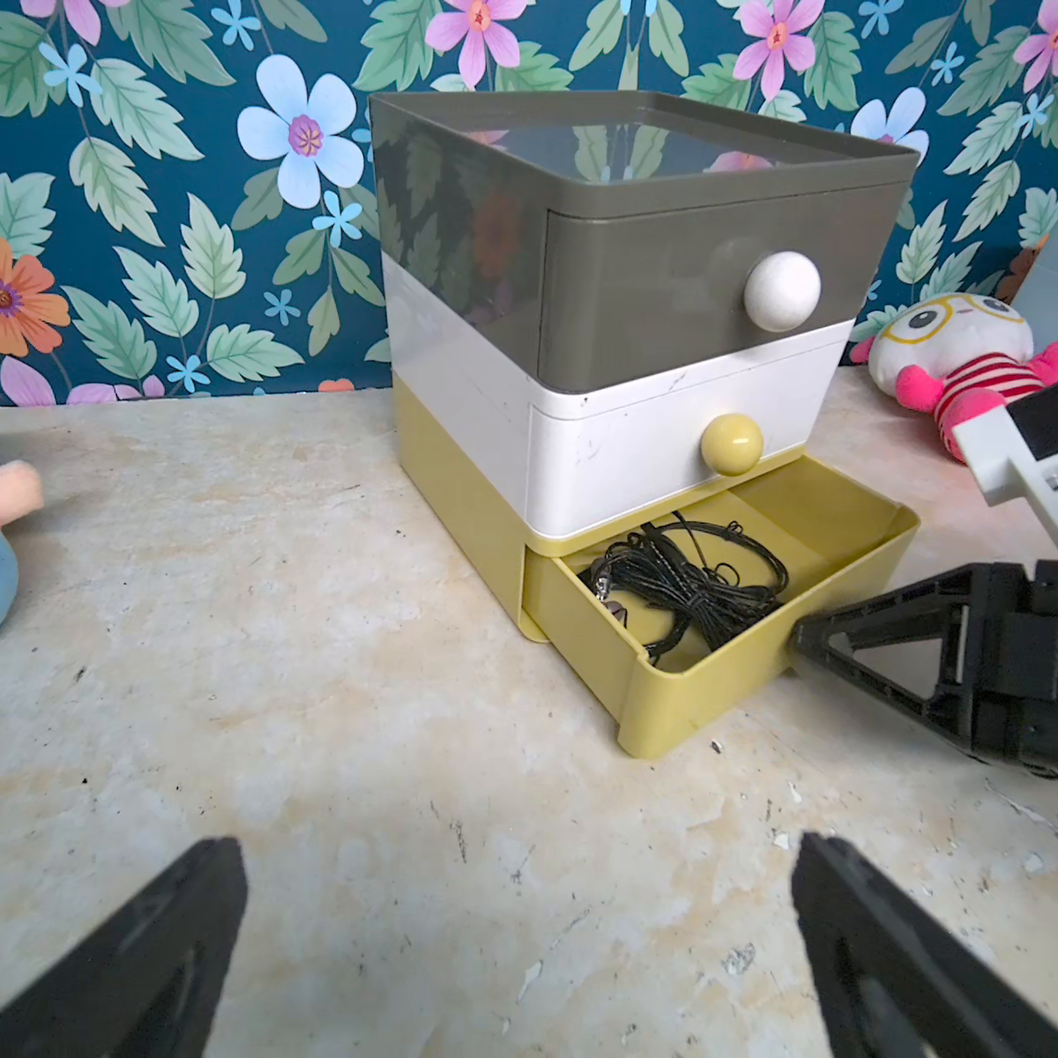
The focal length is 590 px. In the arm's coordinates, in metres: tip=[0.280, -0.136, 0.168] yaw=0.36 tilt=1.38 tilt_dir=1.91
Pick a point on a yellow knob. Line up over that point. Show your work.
Yellow knob: pixel (731, 446)
Where the gripper would land: below the image
Gap right in the image ≈ 0.098 m
Gap up in the image ≈ 0.198 m
Image right, in the arm's axes = (cos(yaw), sin(yaw)) = (cos(0.36), sin(0.36)) = (0.936, 0.352)
Image up, in the arm's axes = (-sin(yaw), cos(yaw)) = (-0.352, 0.936)
Move = gap right · image right + gap up · image up = 0.098 · (0.936, 0.352) + 0.198 · (-0.352, 0.936) = (0.022, 0.220) m
New position = tip + move = (0.280, -0.136) + (0.022, 0.220) = (0.302, 0.084) m
Distance to move = √(0.022² + 0.220²) = 0.221 m
Already lined up (within 0.02 m)? 0.221 ≥ 0.02, so no
